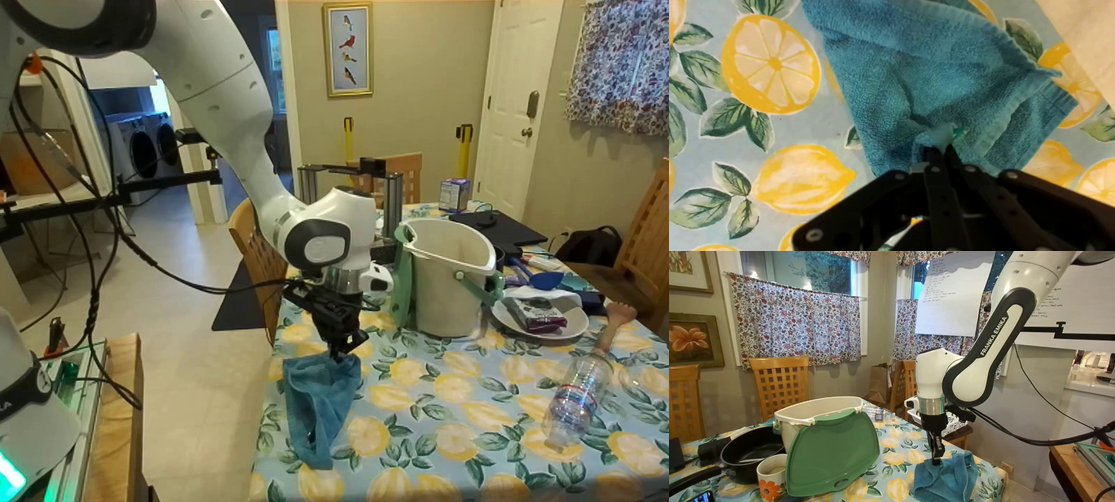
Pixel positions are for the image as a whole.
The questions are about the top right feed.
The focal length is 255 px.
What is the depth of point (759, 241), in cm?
23.9
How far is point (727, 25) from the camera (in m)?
0.200
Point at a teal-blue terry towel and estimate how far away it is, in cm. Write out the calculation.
Position in the image: (947, 87)
Endpoints: (841, 88), (1061, 88)
Span in the image = 1061 - 841 = 220 px
Real span ≈ 18.9 cm
Distance from the camera = focal length · real span / span in the image = 255 · 18.9 / 220 = 21.9 cm
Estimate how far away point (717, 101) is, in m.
0.211
